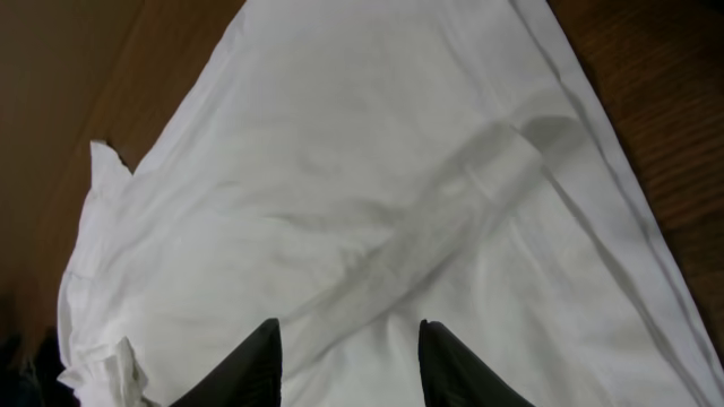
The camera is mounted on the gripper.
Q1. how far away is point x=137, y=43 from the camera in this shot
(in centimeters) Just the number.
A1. 38.3

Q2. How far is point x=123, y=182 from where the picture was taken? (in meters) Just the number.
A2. 0.410

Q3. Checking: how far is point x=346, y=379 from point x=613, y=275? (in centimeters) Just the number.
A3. 15.5

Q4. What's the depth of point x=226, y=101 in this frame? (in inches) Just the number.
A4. 11.3

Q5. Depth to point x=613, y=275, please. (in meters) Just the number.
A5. 0.140

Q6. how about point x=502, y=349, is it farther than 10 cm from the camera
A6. Yes

